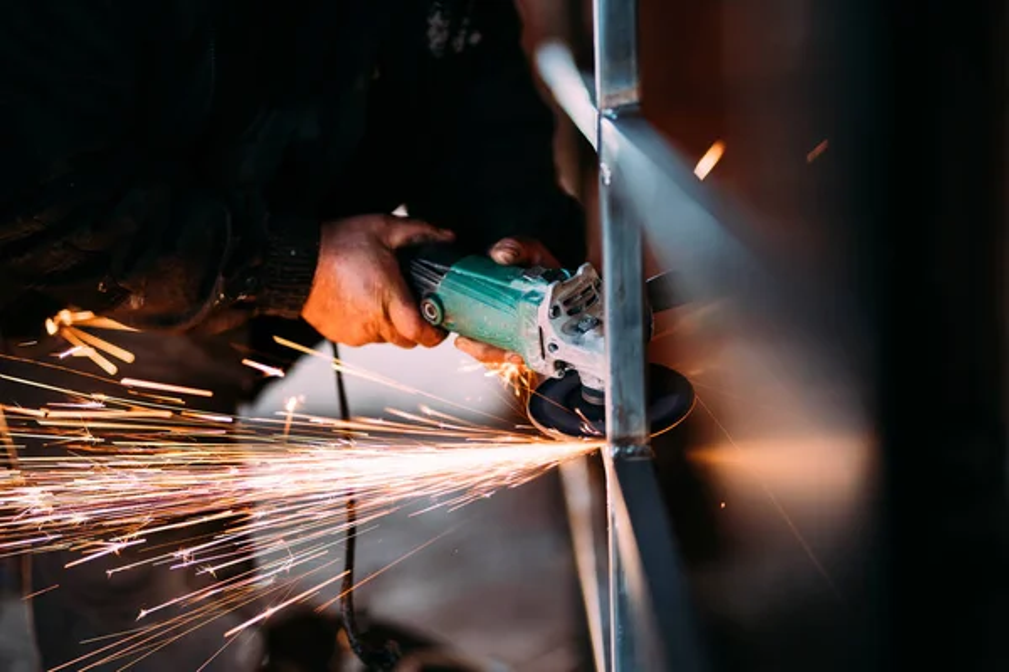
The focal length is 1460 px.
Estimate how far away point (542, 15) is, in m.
1.445
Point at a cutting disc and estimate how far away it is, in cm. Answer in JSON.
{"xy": [592, 415], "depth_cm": 106.6}
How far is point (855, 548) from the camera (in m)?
1.102
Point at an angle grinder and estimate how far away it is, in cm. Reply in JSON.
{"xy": [542, 333], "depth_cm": 107.9}
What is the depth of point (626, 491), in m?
0.908
